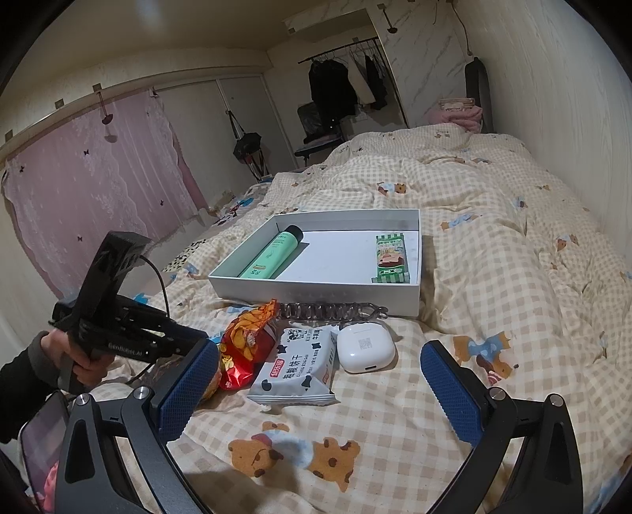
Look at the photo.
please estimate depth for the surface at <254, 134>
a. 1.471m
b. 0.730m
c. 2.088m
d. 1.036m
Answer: c
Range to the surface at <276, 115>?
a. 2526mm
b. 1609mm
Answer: a
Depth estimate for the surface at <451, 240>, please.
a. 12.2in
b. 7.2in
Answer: a
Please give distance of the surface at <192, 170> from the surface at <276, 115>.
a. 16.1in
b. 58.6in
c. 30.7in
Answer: b
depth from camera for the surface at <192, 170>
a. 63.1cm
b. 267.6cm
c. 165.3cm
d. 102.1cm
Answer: c
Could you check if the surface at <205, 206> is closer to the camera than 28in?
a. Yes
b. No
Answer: b
